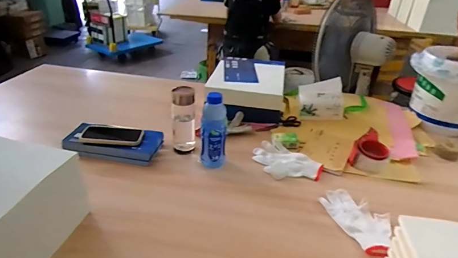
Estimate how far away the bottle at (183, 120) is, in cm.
96.0
